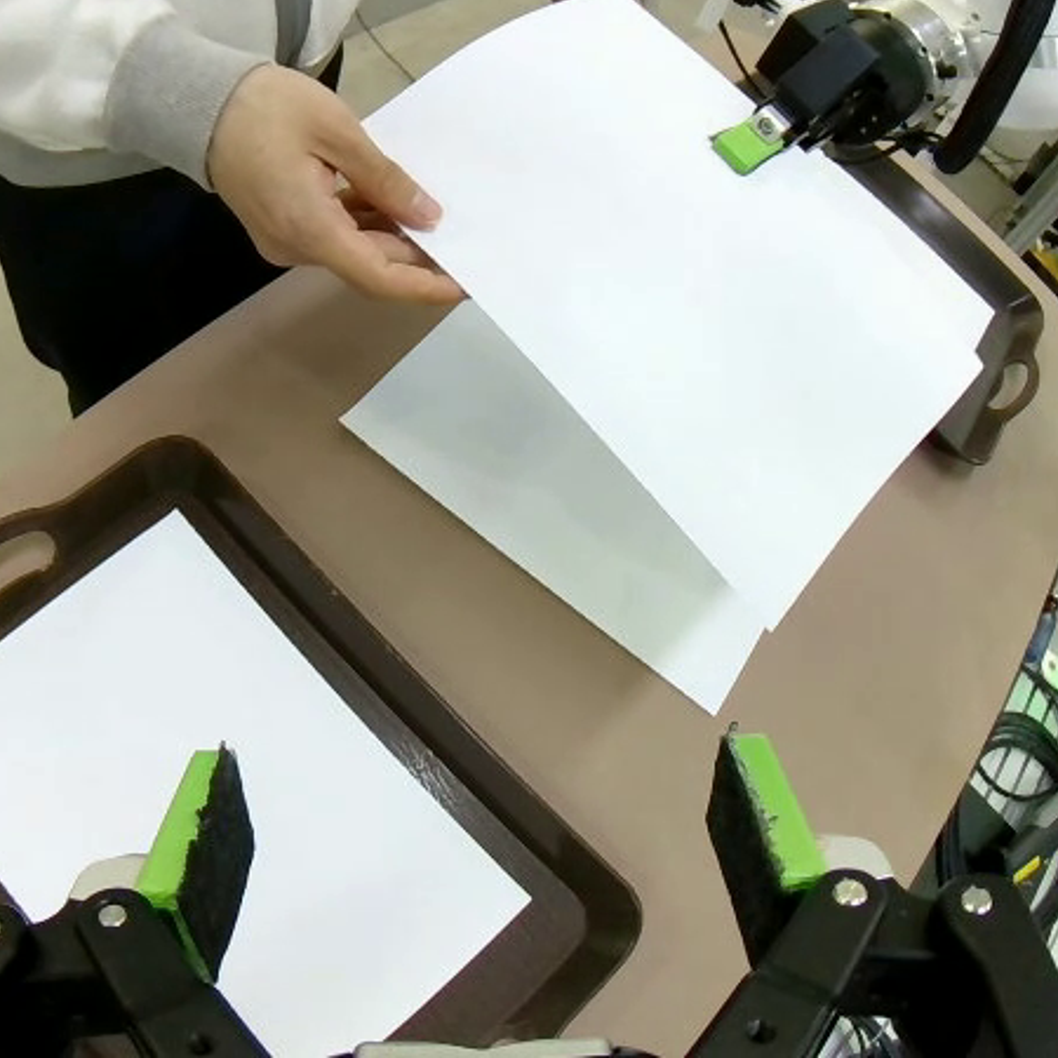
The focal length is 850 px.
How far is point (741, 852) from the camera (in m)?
0.12
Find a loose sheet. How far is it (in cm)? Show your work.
Pixel: (530, 459)
Edge pixels: (401, 361), (749, 651)
Size in the image = √((749 - 401)² + (651 - 361)²) = 453 px
True size ≈ 29.6 cm
Depth = focal length × true size / size in the image = 850 × 29.6 / 453 = 55.5 cm
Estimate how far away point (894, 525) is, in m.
0.59
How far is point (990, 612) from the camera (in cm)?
57.4
